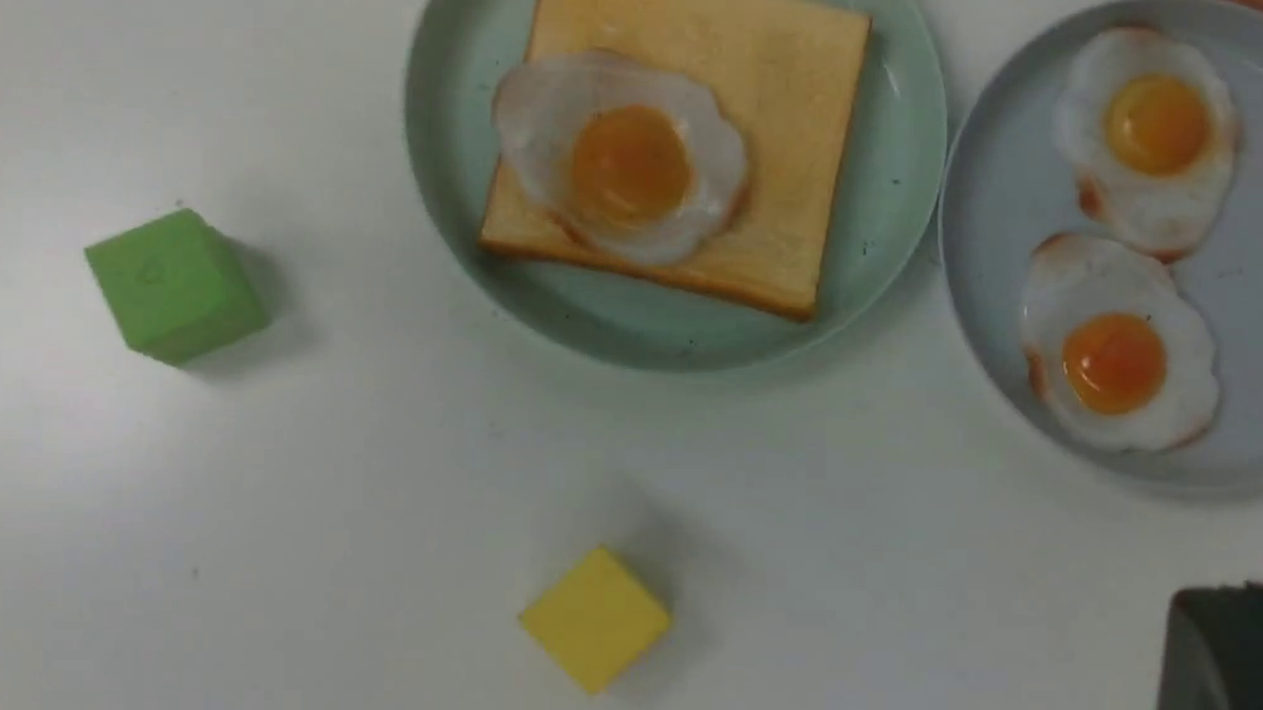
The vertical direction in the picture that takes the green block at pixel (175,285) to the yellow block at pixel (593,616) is down.
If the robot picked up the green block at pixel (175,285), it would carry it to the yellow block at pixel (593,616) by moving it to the right in the frame.
